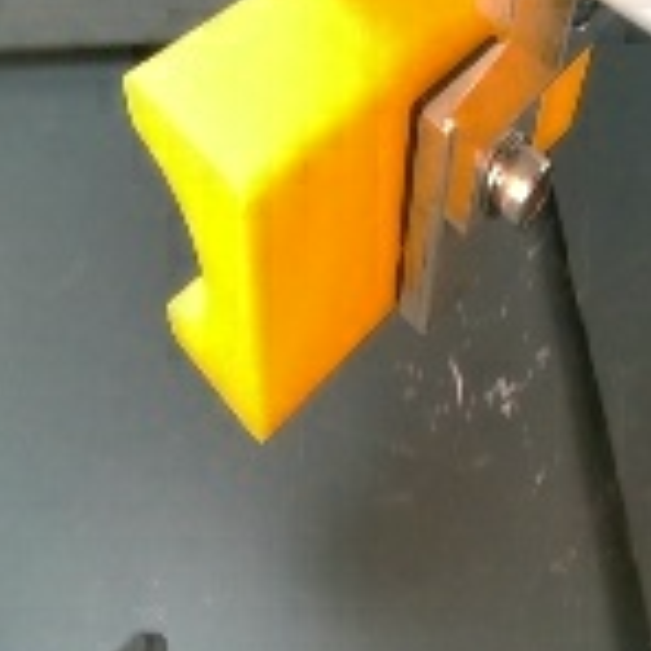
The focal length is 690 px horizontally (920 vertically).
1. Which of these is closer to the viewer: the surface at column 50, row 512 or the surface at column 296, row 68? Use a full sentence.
In this photo, of the surface at column 50, row 512 and the surface at column 296, row 68, the one closer to the camera is the surface at column 296, row 68.
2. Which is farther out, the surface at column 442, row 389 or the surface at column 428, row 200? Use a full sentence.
Of the pair the surface at column 442, row 389 and the surface at column 428, row 200, the one farther out is the surface at column 442, row 389.
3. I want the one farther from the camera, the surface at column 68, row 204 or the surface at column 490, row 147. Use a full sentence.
From the camera's viewpoint, the farther of the surface at column 68, row 204 and the surface at column 490, row 147 is the surface at column 68, row 204.
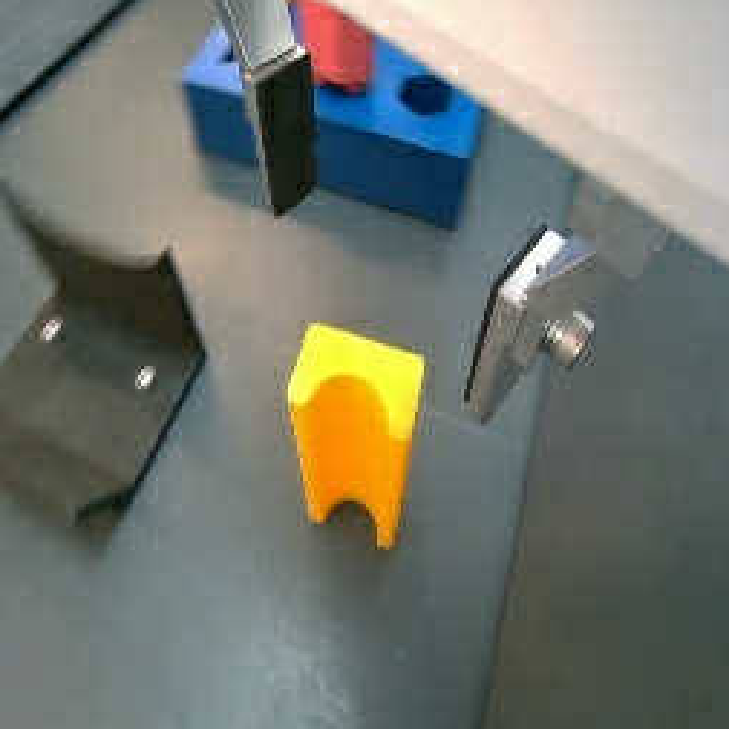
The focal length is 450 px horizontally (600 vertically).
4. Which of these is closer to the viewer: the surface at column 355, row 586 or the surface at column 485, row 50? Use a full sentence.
In this photo, of the surface at column 355, row 586 and the surface at column 485, row 50, the one closer to the camera is the surface at column 485, row 50.
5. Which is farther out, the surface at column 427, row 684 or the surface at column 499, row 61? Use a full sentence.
Of the pair the surface at column 427, row 684 and the surface at column 499, row 61, the one farther out is the surface at column 427, row 684.
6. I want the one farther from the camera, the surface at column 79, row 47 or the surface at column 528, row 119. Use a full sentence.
From the camera's viewpoint, the farther of the surface at column 79, row 47 and the surface at column 528, row 119 is the surface at column 79, row 47.
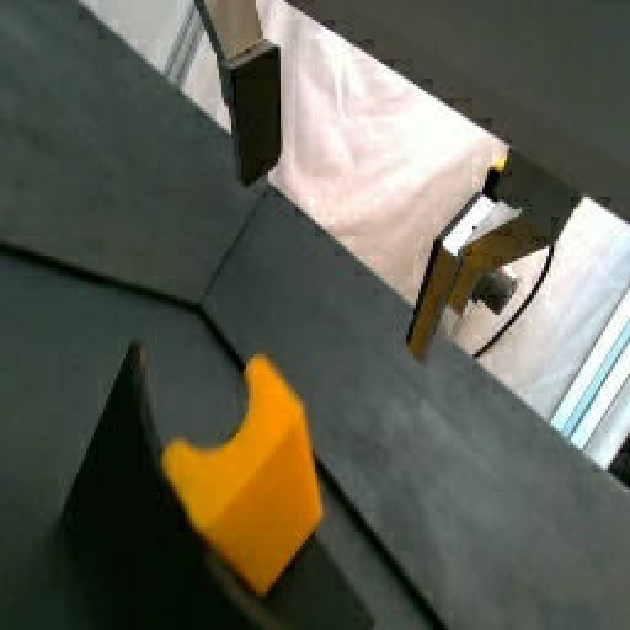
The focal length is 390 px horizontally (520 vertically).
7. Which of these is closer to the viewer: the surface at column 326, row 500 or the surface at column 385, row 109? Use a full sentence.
In this photo, of the surface at column 326, row 500 and the surface at column 385, row 109, the one closer to the camera is the surface at column 326, row 500.
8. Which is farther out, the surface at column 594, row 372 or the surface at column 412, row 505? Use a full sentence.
Of the pair the surface at column 594, row 372 and the surface at column 412, row 505, the one farther out is the surface at column 594, row 372.
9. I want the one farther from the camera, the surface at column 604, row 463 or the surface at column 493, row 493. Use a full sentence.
From the camera's viewpoint, the farther of the surface at column 604, row 463 and the surface at column 493, row 493 is the surface at column 604, row 463.
